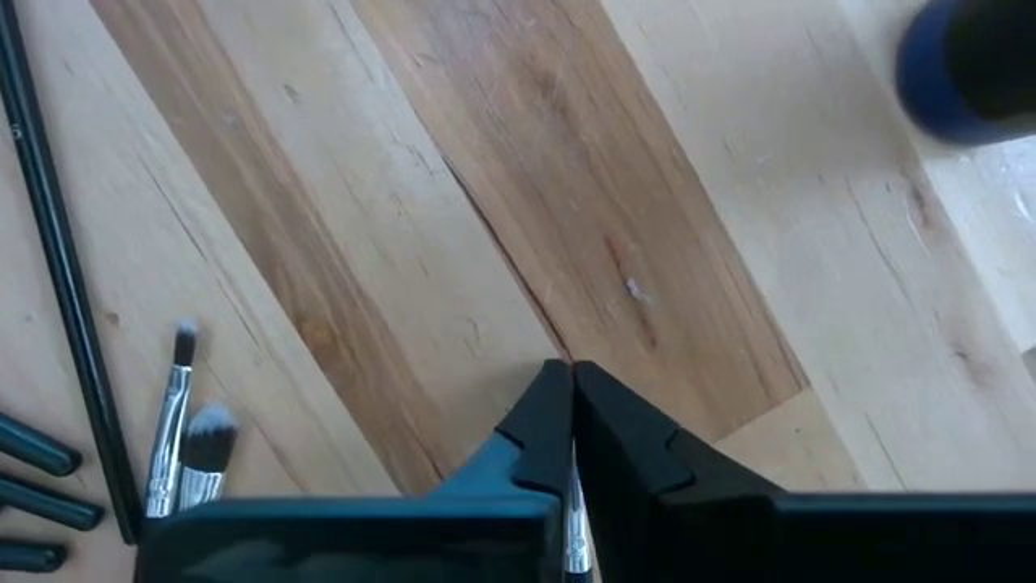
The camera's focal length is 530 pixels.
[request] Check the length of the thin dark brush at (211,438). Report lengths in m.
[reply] 0.011m
